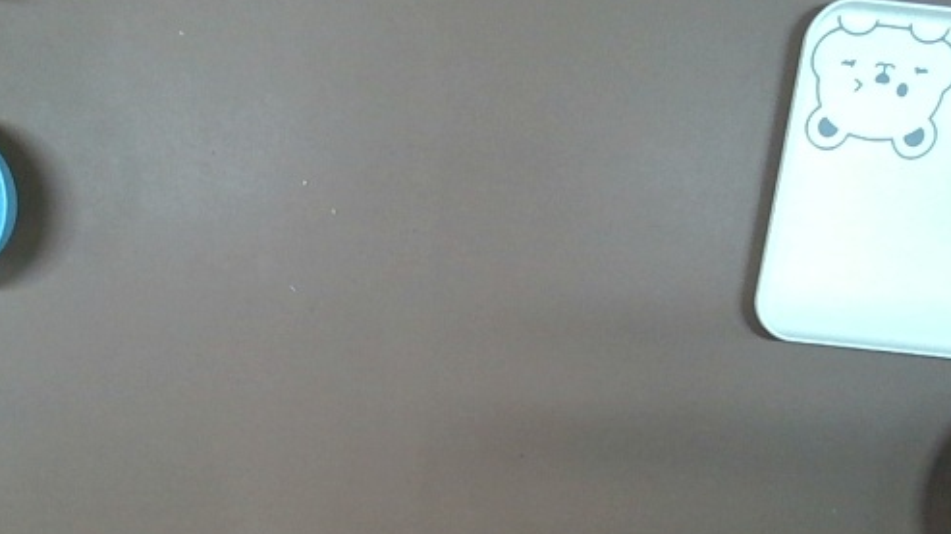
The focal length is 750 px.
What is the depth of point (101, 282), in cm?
61.3
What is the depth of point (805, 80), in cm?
58.2
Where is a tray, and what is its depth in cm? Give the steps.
Pixel: (880, 251)
Edges: (875, 348), (910, 4)
Size in the image = √((910 - 875)² + (348 - 4)²) = 346 px
Actual size ≈ 26.9 cm
Depth = focal length × actual size / size in the image = 750 × 26.9 / 346 = 58.3 cm
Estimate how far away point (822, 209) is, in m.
0.60
